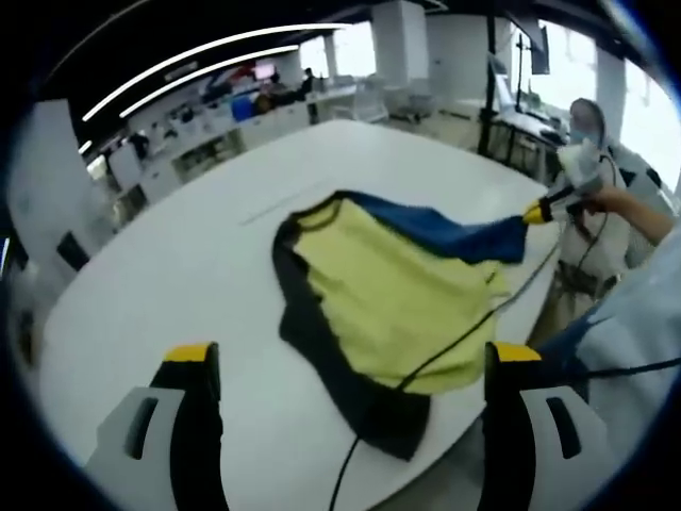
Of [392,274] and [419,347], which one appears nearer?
[419,347]

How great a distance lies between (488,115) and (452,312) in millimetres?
862

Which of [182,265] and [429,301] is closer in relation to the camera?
[429,301]

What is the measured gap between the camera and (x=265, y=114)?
1920mm

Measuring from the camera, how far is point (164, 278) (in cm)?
39.8

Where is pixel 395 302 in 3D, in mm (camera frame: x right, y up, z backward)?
(64, -74, -306)

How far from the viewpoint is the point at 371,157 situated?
2.244ft

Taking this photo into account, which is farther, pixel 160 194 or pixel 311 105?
pixel 311 105

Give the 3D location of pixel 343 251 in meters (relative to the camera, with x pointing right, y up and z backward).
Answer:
(-0.011, -0.003, -0.390)

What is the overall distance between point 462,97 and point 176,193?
4903 millimetres

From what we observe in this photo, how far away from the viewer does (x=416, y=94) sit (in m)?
2.948

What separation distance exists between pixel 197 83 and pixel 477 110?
6.102 meters

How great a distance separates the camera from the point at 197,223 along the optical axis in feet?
1.778

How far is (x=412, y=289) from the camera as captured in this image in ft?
1.046

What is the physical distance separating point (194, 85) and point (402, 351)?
6655mm

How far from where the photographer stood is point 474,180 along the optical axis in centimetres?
53.4

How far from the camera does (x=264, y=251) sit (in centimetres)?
42.0
